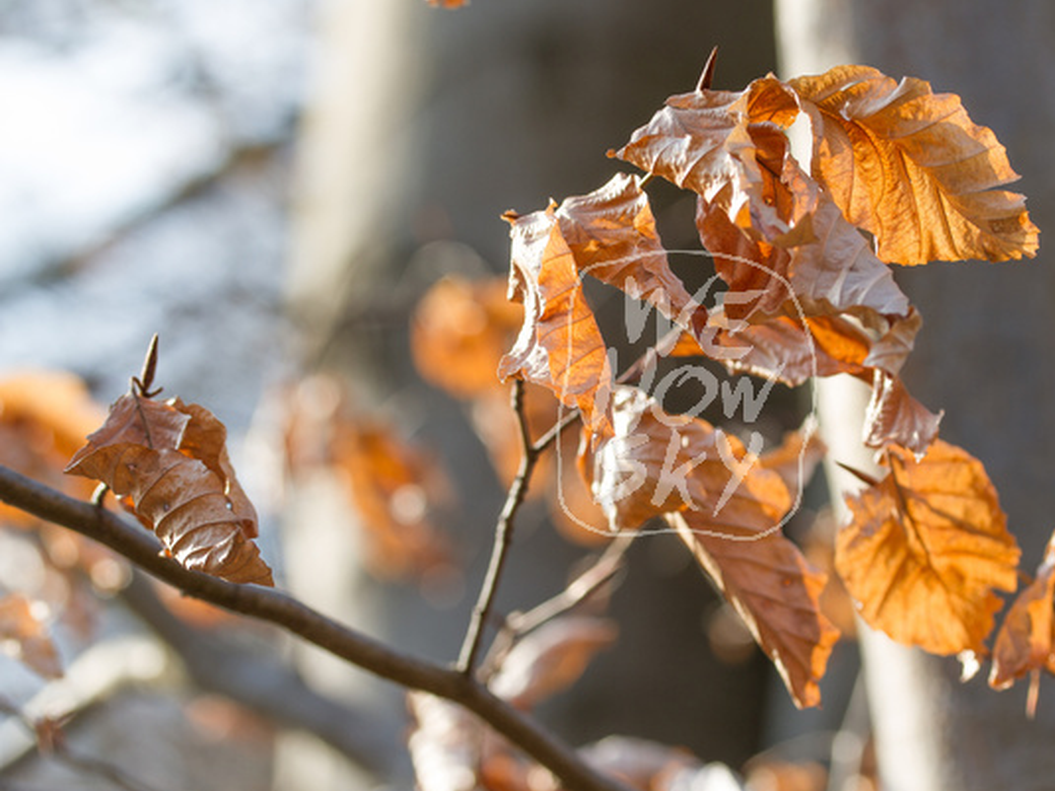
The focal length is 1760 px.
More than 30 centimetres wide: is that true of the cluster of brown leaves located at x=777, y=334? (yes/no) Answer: no
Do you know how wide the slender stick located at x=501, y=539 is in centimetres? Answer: 0.3 centimetres
